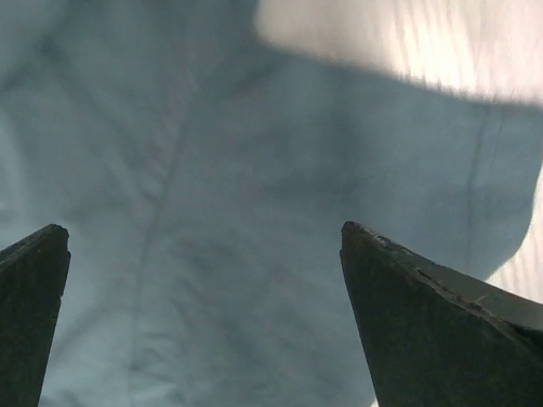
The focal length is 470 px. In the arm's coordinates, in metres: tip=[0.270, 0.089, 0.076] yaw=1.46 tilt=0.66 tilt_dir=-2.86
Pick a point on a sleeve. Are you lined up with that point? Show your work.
Sleeve: pixel (436, 179)
Spot straight below the gripper: (248, 178)
Error right in the picture ≈ 0.080 m
Error up in the picture ≈ 0.006 m
Picture right, in the arm's axes = (cos(yaw), sin(yaw)) = (cos(1.46), sin(1.46)) = (0.111, 0.994)
Picture up, in the arm's axes = (-sin(yaw), cos(yaw)) = (-0.994, 0.111)
Move = error right * picture right + error up * picture up = 0.080 * (0.111, 0.994) + 0.006 * (-0.994, 0.111) = (0.003, 0.080) m
Target = tip + move = (0.270, 0.089) + (0.003, 0.080) = (0.273, 0.169) m
Length of the move = sqrt(0.003^2 + 0.080^2) = 0.080 m
Lined up (within 0.02 m)? 0.080 >= 0.02, so no
